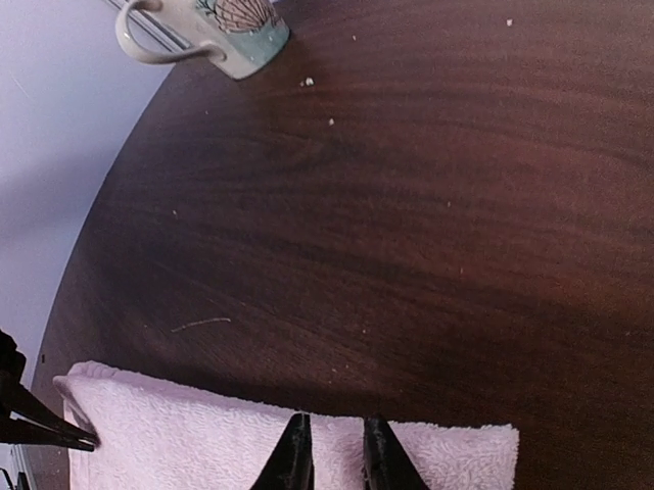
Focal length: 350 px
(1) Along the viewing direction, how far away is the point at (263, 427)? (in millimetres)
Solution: The camera is 129 millimetres from the point at (263, 427).
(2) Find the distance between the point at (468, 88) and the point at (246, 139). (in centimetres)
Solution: I get 15.3 centimetres.
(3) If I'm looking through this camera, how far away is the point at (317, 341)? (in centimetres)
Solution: About 14.2 centimetres.
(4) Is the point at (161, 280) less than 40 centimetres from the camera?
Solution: Yes
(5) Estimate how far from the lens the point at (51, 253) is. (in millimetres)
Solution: It's roughly 402 millimetres from the lens.
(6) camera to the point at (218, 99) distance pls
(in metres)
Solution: The point at (218, 99) sits about 0.297 metres away.
